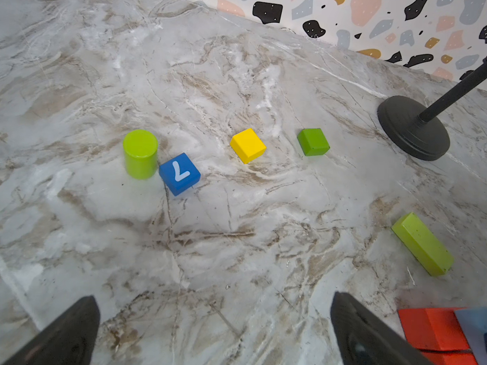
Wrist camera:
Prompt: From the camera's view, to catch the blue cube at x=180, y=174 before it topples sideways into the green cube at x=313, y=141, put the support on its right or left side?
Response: right

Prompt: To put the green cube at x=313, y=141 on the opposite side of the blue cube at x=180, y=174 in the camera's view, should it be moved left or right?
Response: left

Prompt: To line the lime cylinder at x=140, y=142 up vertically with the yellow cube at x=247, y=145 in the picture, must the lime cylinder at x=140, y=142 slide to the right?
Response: yes

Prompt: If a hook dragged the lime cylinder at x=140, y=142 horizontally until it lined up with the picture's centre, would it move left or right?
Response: right

